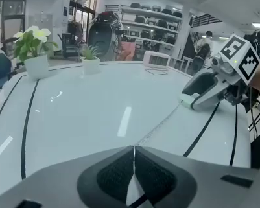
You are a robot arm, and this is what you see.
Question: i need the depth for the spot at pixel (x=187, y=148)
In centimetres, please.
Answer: Estimated at 13.3cm.

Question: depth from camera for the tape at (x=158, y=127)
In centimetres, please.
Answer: That's 16.3cm.

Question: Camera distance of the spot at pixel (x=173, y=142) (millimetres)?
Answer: 141mm.

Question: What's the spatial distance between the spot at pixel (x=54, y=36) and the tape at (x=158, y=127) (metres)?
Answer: About 5.147m, straight-line.

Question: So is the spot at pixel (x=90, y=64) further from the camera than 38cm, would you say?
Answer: No.

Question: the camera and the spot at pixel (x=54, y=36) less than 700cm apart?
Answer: Yes.

